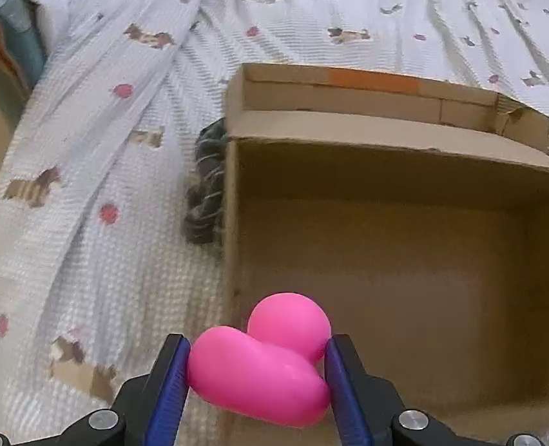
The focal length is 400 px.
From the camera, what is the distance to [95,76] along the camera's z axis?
0.449 m

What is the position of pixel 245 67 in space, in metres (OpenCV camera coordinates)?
(-0.028, -0.157, 0.378)

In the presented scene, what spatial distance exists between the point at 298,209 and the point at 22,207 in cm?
29.3

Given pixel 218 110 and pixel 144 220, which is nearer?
pixel 144 220

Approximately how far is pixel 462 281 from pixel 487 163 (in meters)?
0.122

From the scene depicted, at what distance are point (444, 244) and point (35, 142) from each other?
17.80 inches

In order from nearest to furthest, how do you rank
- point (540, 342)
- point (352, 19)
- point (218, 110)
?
point (540, 342)
point (218, 110)
point (352, 19)

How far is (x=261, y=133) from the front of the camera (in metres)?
0.231

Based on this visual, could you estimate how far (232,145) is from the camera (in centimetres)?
22.8

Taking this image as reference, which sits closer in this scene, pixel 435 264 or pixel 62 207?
pixel 435 264

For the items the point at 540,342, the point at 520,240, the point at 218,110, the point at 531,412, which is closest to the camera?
the point at 531,412

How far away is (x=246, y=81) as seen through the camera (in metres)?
0.382

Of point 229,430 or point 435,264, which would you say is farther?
point 435,264

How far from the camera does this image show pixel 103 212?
37.0cm

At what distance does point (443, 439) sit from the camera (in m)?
0.069

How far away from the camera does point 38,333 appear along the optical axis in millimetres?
290

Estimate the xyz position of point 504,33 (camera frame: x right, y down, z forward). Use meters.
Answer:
(0.503, -0.416, 0.686)

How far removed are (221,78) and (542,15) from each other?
955mm

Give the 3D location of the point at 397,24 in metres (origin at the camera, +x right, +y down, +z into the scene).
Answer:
(0.233, -0.372, 0.651)

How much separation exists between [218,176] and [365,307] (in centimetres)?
16.5

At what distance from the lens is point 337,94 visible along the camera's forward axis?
0.390 meters

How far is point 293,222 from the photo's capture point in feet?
1.062

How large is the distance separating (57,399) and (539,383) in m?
0.414
